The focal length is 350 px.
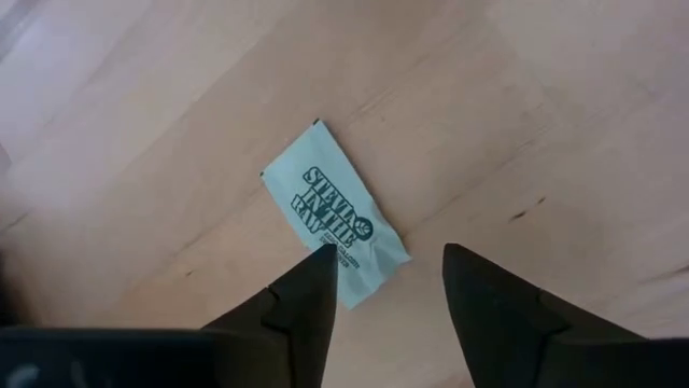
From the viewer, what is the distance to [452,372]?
0.402 feet

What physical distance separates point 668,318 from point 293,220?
126 mm

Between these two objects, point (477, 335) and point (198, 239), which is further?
point (198, 239)

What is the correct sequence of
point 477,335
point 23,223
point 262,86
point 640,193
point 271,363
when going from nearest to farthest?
point 271,363
point 477,335
point 640,193
point 262,86
point 23,223

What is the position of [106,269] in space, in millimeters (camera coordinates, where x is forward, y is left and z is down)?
(159, 111, 33)

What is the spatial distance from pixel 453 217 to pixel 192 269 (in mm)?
109

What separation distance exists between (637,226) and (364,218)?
0.284 ft

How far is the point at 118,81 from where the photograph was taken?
15.3 cm

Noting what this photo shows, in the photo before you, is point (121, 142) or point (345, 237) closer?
point (345, 237)

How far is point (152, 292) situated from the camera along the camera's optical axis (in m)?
0.153

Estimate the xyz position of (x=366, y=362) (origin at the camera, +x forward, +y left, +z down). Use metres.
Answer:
(0.130, -0.007, 0.062)

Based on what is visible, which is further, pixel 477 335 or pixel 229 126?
pixel 229 126

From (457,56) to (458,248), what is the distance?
0.216 feet

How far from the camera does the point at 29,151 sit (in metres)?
0.168

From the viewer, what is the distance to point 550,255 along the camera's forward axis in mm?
113

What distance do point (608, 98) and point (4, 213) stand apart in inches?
10.45

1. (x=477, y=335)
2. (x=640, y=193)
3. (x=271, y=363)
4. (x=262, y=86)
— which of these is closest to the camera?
(x=271, y=363)

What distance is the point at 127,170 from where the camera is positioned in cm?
15.4

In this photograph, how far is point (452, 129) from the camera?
12.0 cm

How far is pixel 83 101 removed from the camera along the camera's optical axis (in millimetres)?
159

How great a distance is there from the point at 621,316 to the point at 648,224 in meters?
0.030

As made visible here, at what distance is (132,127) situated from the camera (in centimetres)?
15.2

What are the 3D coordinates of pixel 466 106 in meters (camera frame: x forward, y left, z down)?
(0.118, -0.041, -0.031)
